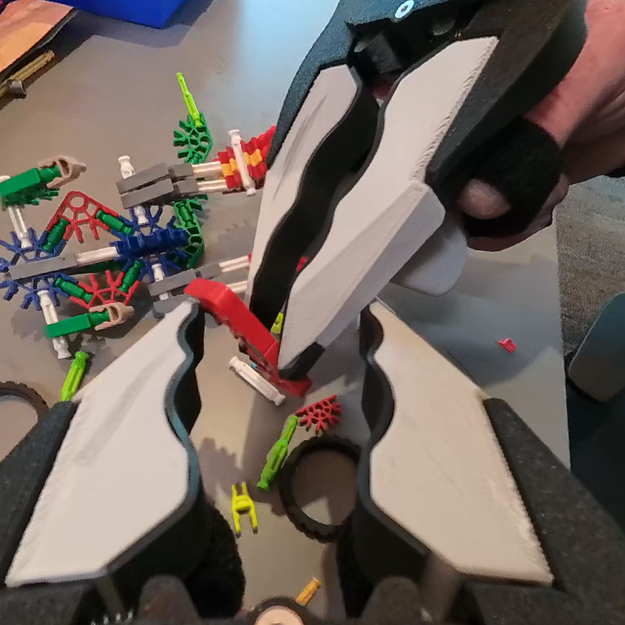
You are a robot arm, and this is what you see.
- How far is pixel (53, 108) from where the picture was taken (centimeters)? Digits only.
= 31.7
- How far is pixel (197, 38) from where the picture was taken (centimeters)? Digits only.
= 39.9
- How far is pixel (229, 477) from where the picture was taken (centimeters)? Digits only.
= 18.8
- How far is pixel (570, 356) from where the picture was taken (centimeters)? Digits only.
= 72.0
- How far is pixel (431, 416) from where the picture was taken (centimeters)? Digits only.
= 8.7
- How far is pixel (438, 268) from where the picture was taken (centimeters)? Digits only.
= 15.3
